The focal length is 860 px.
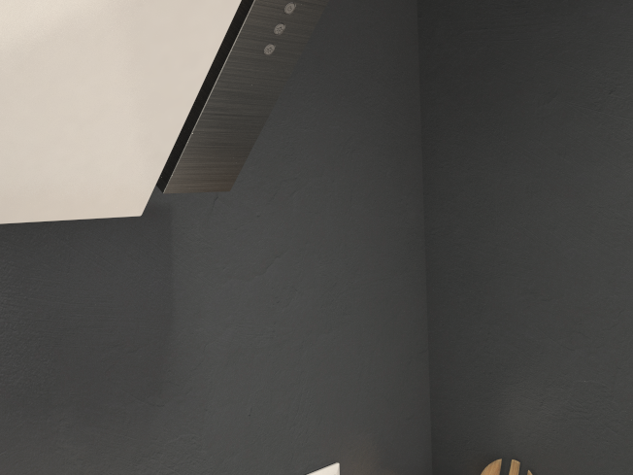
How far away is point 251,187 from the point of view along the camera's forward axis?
945mm

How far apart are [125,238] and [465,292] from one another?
0.52 m

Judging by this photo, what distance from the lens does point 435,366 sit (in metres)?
1.20

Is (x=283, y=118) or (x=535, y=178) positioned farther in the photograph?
(x=535, y=178)

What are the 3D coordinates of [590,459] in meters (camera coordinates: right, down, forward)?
(0.33, 0.27, 1.06)

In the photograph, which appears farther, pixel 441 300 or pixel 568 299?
pixel 441 300

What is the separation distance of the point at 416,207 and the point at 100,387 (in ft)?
1.80

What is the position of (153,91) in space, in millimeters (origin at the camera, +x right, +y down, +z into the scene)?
(-124, -111, 653)

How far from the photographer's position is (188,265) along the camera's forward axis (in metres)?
0.88

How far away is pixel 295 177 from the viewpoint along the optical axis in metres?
1.00

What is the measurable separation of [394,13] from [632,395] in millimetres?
566

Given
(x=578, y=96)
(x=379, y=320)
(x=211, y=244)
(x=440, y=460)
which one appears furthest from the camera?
(x=440, y=460)

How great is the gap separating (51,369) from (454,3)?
0.71 m

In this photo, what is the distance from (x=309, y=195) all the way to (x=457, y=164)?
0.25 metres

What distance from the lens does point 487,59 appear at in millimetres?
1120

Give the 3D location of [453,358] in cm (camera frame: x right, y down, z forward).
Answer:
(19, 17, 118)

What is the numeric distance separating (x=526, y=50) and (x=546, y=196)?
18 centimetres

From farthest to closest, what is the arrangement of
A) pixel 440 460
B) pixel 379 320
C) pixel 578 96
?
1. pixel 440 460
2. pixel 379 320
3. pixel 578 96

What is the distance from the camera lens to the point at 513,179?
1108mm

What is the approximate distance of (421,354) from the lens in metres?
1.20

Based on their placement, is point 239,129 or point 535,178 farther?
point 535,178

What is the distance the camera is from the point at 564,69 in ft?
3.46

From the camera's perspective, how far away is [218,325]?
35.7 inches
